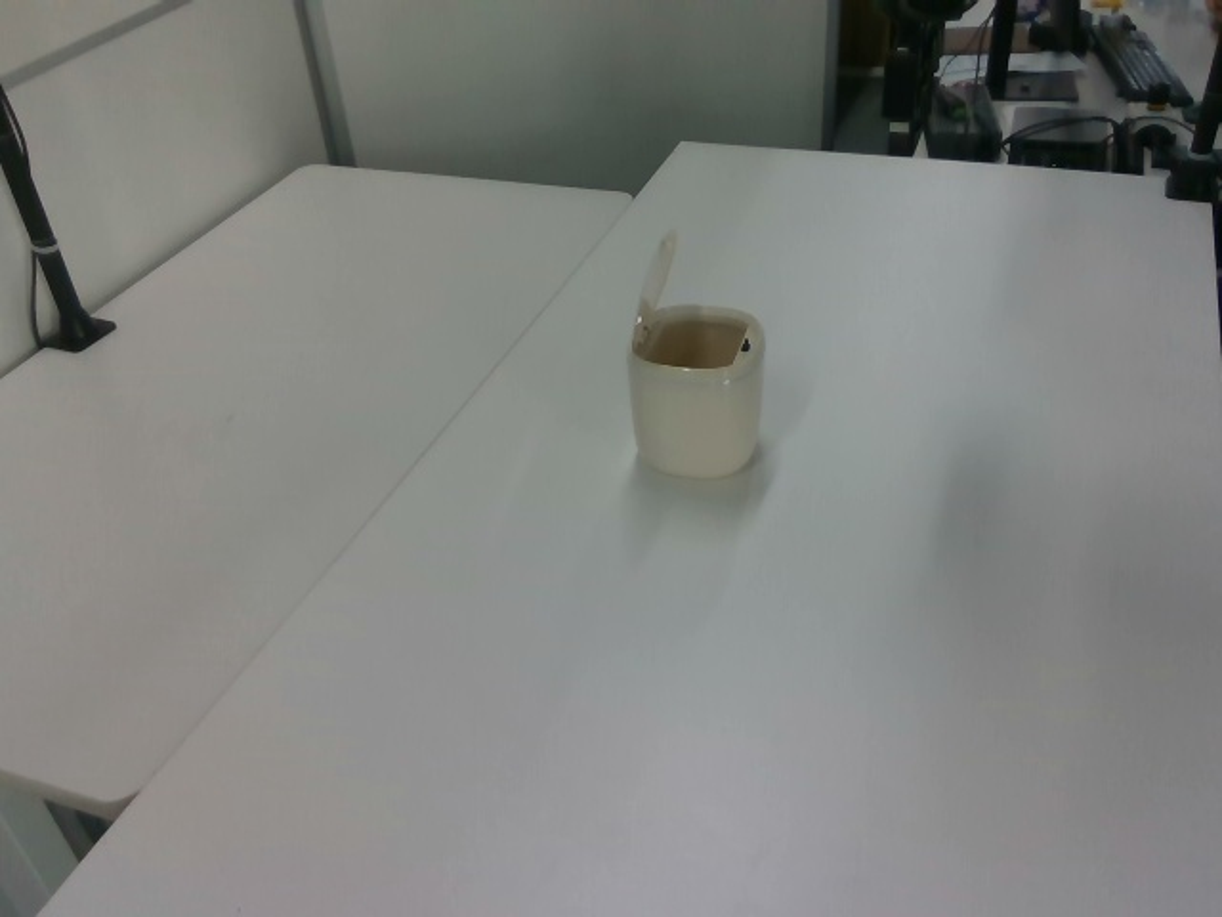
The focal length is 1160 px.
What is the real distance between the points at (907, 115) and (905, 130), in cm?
2.9
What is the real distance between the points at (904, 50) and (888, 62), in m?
0.015
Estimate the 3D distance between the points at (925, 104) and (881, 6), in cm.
13.6
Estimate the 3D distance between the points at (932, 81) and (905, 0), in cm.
12.9
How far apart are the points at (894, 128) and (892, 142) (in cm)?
1.3
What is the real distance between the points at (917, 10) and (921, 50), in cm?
3.4
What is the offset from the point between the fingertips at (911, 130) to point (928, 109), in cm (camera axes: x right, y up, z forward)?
2.2, 2.6, 2.3
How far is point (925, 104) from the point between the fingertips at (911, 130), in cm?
4.1
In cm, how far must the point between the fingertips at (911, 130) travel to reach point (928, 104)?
4.2
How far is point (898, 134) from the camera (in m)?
1.022
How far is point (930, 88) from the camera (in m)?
1.083
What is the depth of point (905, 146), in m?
1.026
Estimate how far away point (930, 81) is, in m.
1.078
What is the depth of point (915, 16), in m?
0.968
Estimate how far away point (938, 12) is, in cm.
96.6
